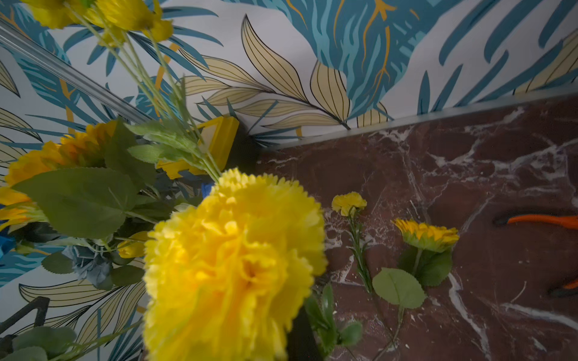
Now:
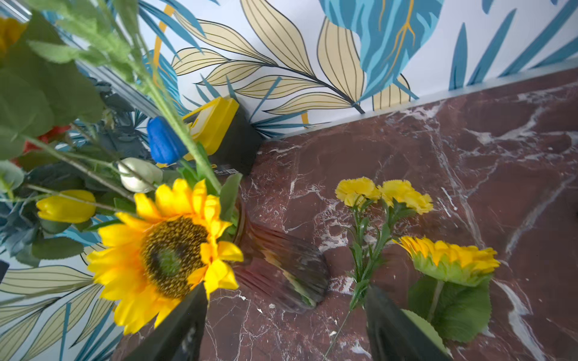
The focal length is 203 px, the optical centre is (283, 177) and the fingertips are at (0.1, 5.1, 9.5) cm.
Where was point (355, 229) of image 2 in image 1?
[352, 233]
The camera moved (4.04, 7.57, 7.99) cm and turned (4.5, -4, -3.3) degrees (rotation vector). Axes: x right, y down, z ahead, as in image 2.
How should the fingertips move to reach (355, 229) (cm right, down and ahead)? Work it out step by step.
Match in image 1: (352, 233)
Lens distortion: small, but non-square pixels can throw off triangulation
Depth ≈ 33.6 cm
Right of the camera ≈ 11.9 cm
Down from the camera ≈ 8.1 cm
Offset = (right, down, depth) − fingertips = (11.9, 8.1, 33.6) − (0.1, 5.1, 9.5) = (11.8, 3.0, 24.1) cm
Would the fingertips close on that exact spot? no
